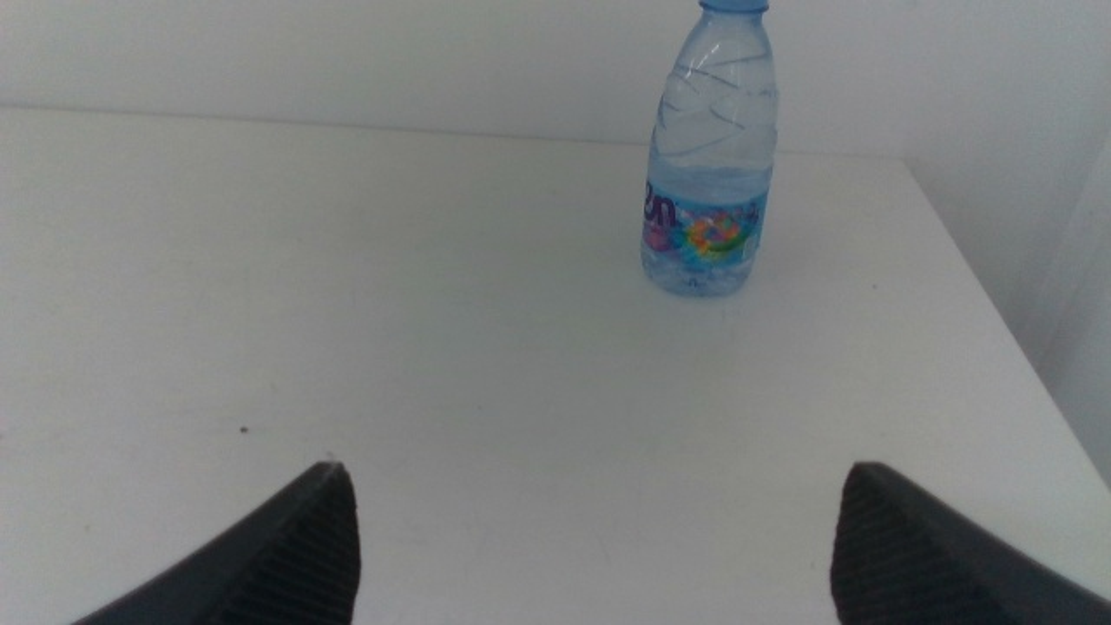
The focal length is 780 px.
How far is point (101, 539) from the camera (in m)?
0.300
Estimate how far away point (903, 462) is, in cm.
34.8
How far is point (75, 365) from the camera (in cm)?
37.7
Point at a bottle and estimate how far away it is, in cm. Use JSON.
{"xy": [712, 148], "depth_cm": 39.1}
